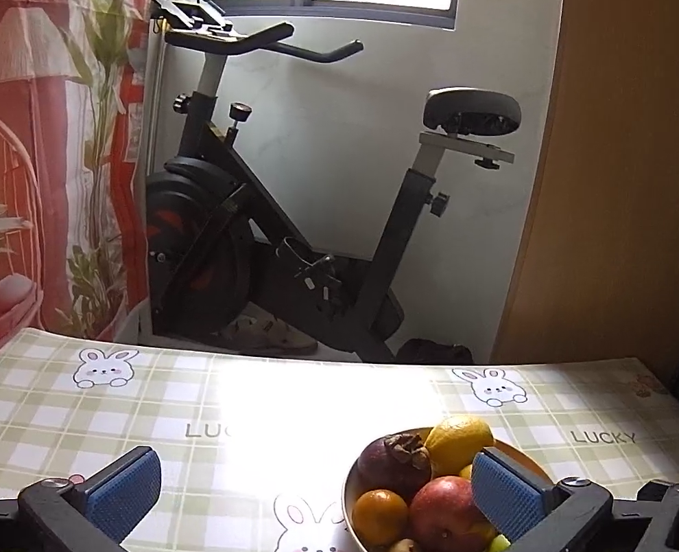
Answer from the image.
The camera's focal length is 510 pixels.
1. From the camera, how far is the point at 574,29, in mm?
The point at 574,29 sits about 598 mm away.
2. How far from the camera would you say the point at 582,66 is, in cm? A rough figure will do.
Around 61 cm.
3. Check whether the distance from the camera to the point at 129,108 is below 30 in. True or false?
False
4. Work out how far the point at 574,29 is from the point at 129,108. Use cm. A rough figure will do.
Just about 93 cm.
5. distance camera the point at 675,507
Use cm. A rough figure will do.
8 cm.
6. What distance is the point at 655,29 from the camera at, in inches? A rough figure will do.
It's roughly 22 in from the lens.
